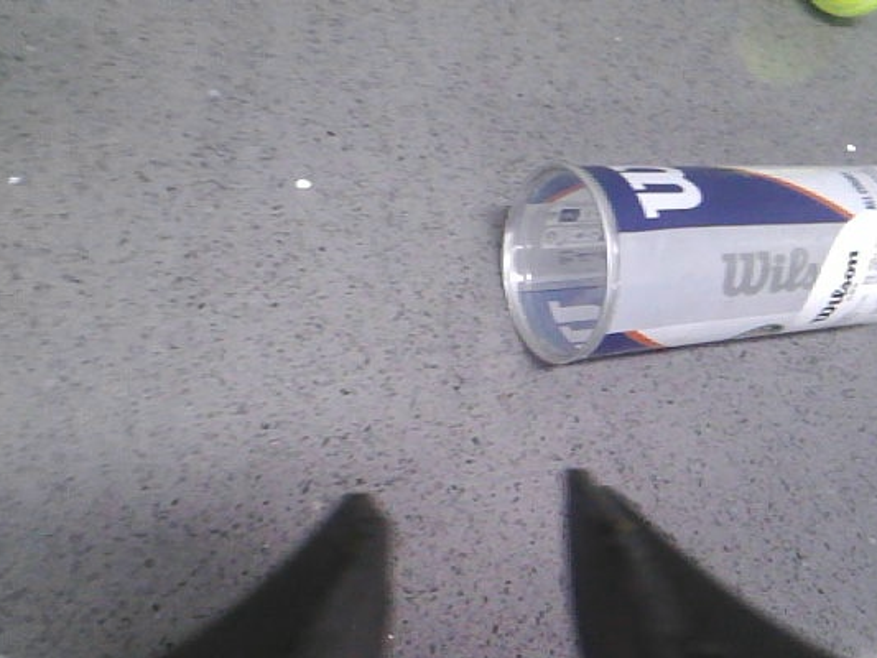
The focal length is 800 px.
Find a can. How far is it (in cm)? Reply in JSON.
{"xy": [626, 259], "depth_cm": 28.5}
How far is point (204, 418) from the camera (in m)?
0.27
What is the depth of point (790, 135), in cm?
46.7
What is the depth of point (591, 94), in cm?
41.9
